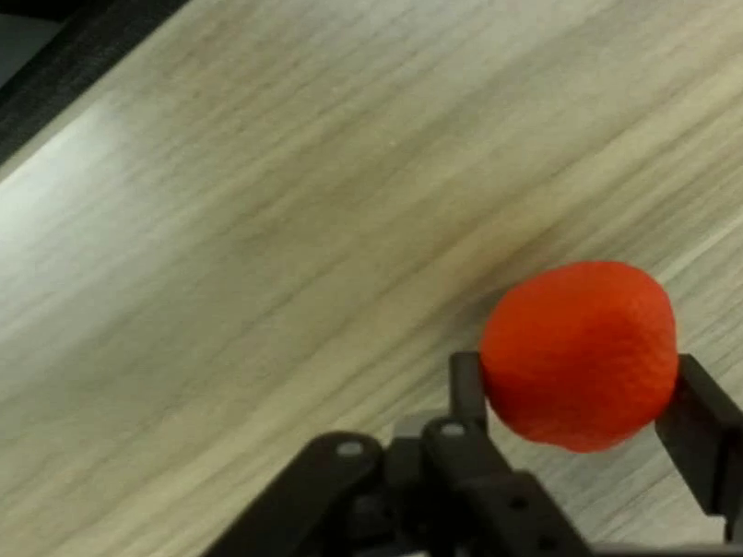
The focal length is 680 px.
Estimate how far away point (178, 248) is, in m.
0.168
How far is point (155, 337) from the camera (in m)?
0.174
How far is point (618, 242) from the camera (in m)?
0.187
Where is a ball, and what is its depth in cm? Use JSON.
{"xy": [581, 329], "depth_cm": 14.8}
